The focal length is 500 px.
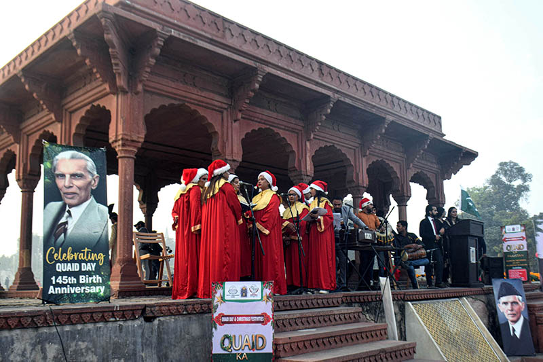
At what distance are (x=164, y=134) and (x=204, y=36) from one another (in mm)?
4201

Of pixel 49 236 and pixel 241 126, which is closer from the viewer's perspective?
pixel 49 236

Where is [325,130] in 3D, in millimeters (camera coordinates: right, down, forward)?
(1334, -1258, 12430)

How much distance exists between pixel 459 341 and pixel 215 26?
270 inches

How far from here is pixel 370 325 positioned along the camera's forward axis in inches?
258

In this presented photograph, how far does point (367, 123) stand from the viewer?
1337cm

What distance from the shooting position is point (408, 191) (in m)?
14.9

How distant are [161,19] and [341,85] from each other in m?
4.97

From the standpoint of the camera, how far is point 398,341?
253 inches

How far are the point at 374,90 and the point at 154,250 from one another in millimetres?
6738

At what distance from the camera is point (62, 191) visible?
5.25m

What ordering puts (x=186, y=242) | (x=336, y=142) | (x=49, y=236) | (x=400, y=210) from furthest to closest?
(x=400, y=210) → (x=336, y=142) → (x=186, y=242) → (x=49, y=236)

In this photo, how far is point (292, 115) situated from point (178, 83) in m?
3.21

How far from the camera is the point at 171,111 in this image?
1102 centimetres

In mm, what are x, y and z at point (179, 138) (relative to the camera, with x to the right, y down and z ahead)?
(-2389, -1093, 13062)

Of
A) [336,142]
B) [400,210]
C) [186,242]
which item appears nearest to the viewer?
[186,242]

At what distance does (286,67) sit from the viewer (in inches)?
414

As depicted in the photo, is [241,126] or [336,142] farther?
[336,142]

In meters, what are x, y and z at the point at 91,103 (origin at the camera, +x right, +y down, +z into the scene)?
(-3.33, -1.43, 9.32)

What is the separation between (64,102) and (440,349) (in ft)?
26.8

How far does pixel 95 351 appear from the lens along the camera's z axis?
15.4 feet

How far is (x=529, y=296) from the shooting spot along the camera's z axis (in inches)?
447
